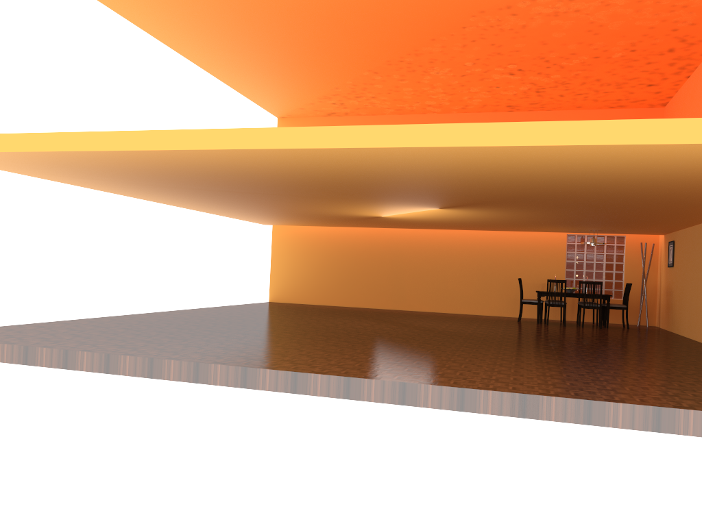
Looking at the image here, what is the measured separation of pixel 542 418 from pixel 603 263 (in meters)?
8.61

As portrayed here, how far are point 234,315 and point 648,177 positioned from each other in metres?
6.43

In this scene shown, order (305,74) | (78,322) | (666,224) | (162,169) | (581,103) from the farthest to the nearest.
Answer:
(581,103) → (305,74) → (666,224) → (78,322) → (162,169)

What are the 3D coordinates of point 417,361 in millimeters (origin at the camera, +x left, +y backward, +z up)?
(-594, -5462, -890)

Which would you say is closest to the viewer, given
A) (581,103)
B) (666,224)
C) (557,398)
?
(557,398)

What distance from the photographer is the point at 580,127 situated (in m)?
4.12

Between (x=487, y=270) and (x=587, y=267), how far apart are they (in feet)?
6.32

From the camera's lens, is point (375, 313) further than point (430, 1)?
Yes

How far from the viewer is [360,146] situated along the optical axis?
14.9 ft

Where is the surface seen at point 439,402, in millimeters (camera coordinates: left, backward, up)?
(-628, -4335, -995)

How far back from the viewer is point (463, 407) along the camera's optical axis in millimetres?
4290

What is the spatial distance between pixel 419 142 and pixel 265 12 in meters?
4.76

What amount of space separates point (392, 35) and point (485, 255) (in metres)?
5.34

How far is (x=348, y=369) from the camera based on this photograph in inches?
192

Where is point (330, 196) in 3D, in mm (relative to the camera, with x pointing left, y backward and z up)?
(262, -7618, 838)

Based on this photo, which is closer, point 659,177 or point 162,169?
point 659,177

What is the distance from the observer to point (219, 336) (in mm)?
6698

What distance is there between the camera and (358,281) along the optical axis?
13.2 m

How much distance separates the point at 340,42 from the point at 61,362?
6133mm

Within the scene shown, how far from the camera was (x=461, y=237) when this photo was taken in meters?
12.6

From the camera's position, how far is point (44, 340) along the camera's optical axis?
19.0ft

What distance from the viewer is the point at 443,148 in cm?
442

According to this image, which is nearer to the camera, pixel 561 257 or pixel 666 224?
pixel 666 224
